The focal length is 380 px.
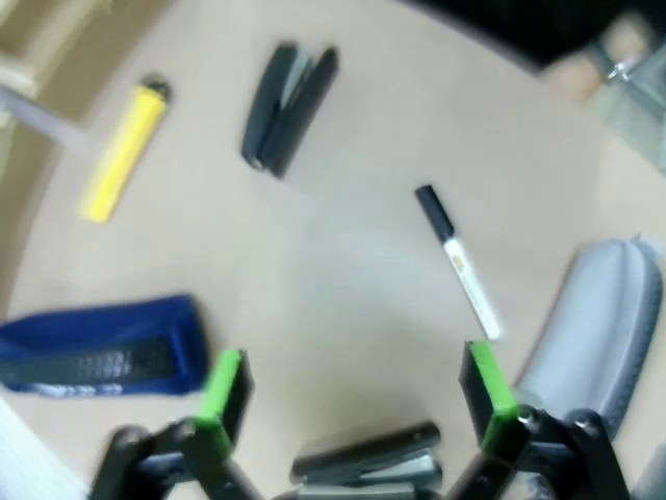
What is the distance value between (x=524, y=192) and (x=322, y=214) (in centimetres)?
18.2

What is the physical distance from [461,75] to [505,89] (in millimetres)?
46

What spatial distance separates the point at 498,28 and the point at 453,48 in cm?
7.2

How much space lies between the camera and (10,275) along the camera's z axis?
0.298 meters

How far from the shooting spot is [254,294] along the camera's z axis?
0.302 meters

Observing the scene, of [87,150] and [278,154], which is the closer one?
[278,154]

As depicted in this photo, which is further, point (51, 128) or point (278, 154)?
point (51, 128)

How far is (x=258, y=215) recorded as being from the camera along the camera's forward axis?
308 mm

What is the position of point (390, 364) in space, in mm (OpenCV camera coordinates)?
(46, 86, 293)

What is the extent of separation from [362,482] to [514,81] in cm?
39.8

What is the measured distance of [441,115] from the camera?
315mm

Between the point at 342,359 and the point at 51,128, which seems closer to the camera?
the point at 342,359

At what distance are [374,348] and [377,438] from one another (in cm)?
7.7

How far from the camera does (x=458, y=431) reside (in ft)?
0.936

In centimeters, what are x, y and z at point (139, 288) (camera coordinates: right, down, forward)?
(-17.1, 2.7, 30.5)

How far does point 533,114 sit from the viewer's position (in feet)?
1.031

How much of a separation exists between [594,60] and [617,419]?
14.95 inches

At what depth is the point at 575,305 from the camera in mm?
282

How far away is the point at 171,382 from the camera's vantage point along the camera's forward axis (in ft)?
0.776

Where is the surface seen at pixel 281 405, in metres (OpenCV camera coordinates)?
(-0.042, 0.122, 0.292)

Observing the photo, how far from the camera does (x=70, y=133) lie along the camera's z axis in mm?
323
